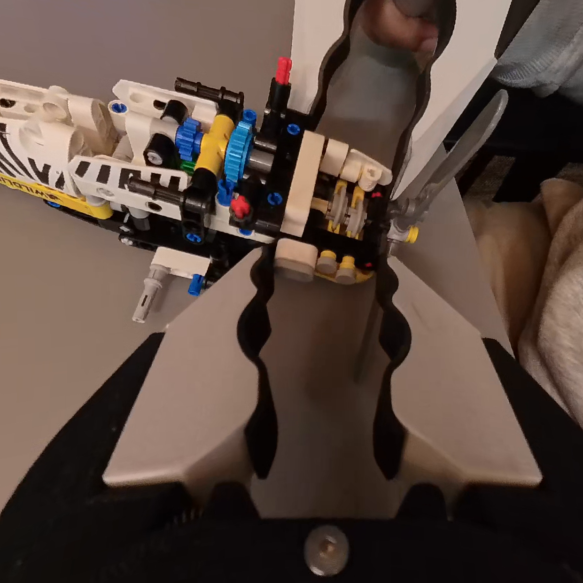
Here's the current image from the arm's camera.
How far does the camera sit from the grey propeller blade at x=454, y=153?
A. 26.9 cm B. 12.6 cm
B

How far does the camera sit from the surface at x=145, y=21?
A. 16.2 cm B. 35.7 cm C. 53.0 cm D. 24.0 cm
D

How far does the camera sit from the surface at x=14, y=439?
A. 32.3 cm B. 14.7 cm
B

How far does the camera sit from the surface at x=439, y=122?
A. 3.0 cm B. 1.4 cm C. 6.5 cm D. 14.2 cm
D

How far does the camera sit from the zebra-striped lego model at x=224, y=158?
A. 7.0 cm B. 13.1 cm
B

How far does the camera sit from the surface at x=211, y=311?
A. 10.4 cm B. 6.3 cm
A

Pick the farther one: the surface at x=202, y=372 or the surface at x=484, y=521.
A. the surface at x=202, y=372 B. the surface at x=484, y=521
A

